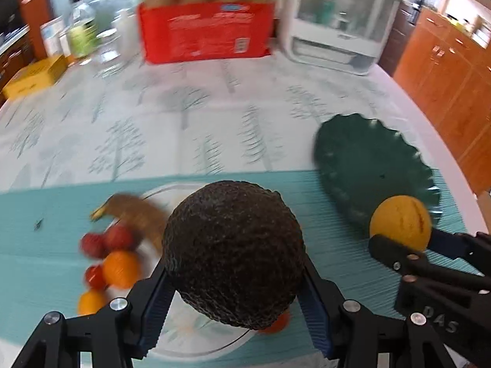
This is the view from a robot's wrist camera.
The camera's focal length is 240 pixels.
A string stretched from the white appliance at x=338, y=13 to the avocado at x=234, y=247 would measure 22.8 inches.
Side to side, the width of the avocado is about 2.4 inches.
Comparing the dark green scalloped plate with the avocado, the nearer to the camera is the avocado.
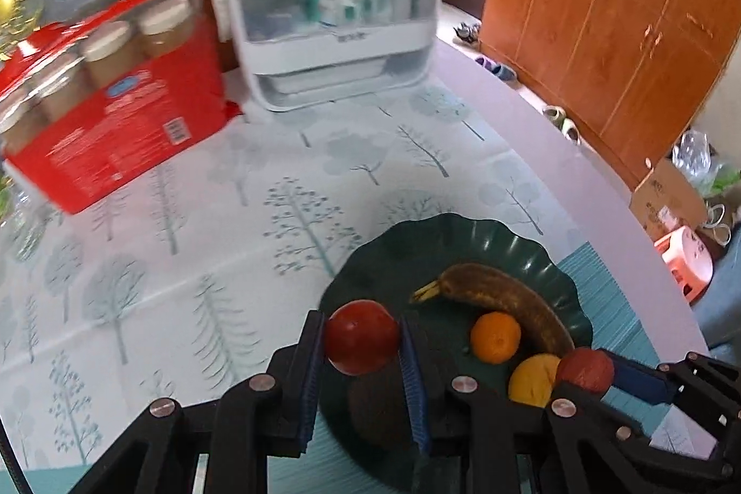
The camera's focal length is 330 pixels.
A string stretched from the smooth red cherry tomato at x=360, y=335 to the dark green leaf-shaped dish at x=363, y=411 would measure 4.4 inches.
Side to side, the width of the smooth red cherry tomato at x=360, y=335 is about 1.1 inches.
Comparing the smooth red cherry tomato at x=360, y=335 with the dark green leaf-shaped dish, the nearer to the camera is the smooth red cherry tomato.
